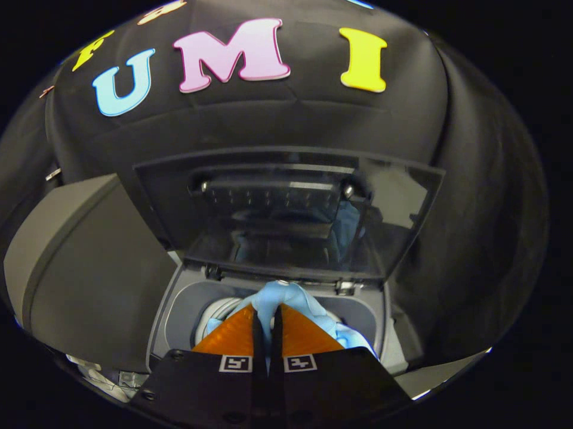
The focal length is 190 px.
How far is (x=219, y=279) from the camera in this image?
0.323 m

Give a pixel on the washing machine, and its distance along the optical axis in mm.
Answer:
(169, 315), 237 mm

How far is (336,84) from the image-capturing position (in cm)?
44.8

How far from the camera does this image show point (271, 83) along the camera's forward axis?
450 mm

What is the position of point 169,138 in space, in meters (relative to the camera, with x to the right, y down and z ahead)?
(-0.426, -0.330, 0.560)

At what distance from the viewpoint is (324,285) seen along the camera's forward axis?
0.976 feet

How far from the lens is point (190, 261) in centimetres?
31.9

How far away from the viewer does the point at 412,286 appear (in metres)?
0.683

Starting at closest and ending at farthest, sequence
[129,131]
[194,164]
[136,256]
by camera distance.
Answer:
[194,164], [136,256], [129,131]

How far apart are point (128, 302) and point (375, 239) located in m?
0.379

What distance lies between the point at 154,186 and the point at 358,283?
0.350m

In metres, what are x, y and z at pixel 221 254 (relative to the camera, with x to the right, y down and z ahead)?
(-0.100, 0.071, 0.283)

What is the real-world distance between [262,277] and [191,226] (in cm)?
15.7

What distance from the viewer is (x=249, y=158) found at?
0.579 feet

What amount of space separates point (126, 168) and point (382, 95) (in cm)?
108.7

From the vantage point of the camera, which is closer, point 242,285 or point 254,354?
point 254,354

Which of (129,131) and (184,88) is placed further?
(129,131)

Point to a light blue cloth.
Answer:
[286, 296]

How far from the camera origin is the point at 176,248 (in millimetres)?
295
